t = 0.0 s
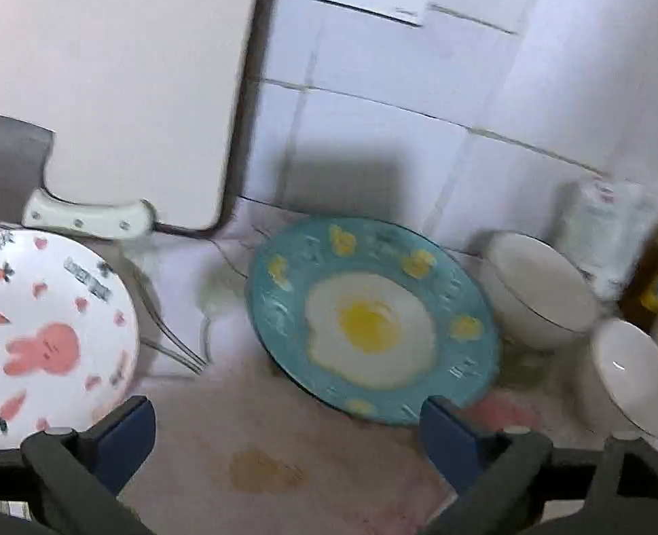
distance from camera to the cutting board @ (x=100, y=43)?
Looks like 32.5 cm.
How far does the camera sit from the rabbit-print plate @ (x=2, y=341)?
Looks like 30.5 cm.
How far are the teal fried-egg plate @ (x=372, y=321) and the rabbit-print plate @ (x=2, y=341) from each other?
My estimate is 29.0 cm.
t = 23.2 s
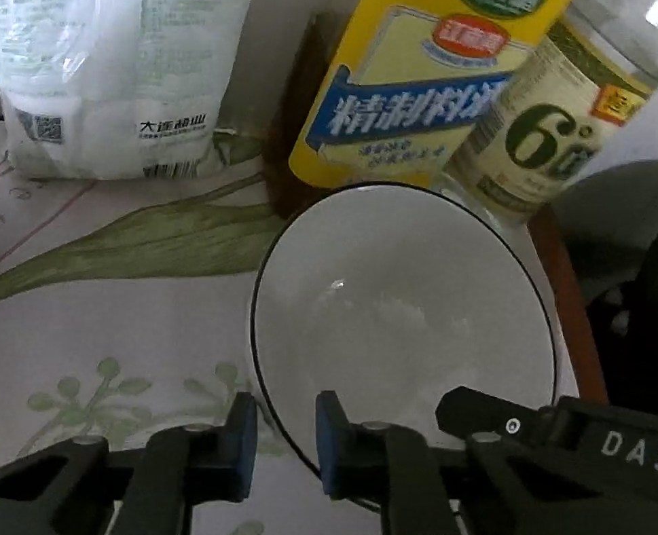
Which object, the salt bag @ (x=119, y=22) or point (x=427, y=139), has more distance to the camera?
Point (x=427, y=139) is the more distant one.
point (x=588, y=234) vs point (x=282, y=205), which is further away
Point (x=588, y=234), by depth.
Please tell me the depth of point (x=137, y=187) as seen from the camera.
Looks like 22.6 cm.
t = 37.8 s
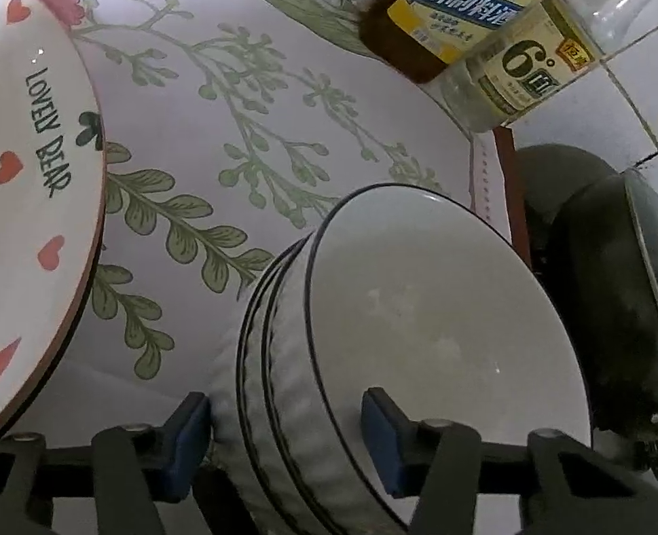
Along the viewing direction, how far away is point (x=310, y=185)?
Point (x=310, y=185) sits about 27.6 cm away.
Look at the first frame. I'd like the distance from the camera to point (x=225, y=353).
The camera is 36.0 cm from point (x=225, y=353).
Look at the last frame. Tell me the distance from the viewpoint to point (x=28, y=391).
Depth: 10.9 cm.
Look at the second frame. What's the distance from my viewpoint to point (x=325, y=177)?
I'd say 22.2 cm.
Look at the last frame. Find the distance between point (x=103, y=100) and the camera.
Looks like 21.0 cm.
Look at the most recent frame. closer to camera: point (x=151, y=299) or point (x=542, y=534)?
Point (x=542, y=534) is in front.
